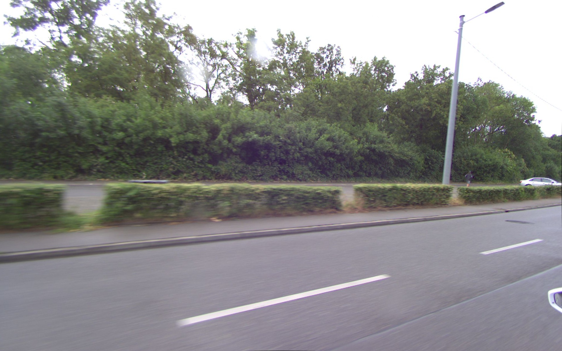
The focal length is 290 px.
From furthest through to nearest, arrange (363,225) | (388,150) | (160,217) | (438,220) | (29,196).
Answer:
(388,150)
(438,220)
(363,225)
(160,217)
(29,196)

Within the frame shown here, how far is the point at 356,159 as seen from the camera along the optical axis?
3383cm

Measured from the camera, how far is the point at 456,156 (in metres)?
50.7

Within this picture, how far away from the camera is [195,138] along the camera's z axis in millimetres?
23536

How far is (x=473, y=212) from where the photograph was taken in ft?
39.9

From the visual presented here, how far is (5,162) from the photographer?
2049 cm

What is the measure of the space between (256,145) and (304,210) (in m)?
17.7

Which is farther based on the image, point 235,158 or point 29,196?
point 235,158

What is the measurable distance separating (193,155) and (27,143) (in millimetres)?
10627

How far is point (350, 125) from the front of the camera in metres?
38.4

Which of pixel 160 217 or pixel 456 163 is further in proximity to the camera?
pixel 456 163

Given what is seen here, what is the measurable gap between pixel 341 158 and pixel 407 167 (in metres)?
13.0

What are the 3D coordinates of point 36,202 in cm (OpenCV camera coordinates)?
(-512, 50, 598)

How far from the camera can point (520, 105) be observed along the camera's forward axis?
55.5m

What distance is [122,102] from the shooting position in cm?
2311

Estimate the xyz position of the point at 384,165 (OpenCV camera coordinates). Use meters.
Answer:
(13.47, -1.50, 38.35)

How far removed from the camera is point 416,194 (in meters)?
12.7

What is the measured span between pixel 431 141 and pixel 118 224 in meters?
51.2

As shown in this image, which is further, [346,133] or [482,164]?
[482,164]

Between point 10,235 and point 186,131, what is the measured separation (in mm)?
17876

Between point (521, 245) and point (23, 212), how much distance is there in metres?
10.9

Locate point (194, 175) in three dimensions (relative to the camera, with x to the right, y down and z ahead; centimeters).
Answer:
(-755, -15, 2459)

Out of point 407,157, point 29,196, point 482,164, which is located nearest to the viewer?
point 29,196
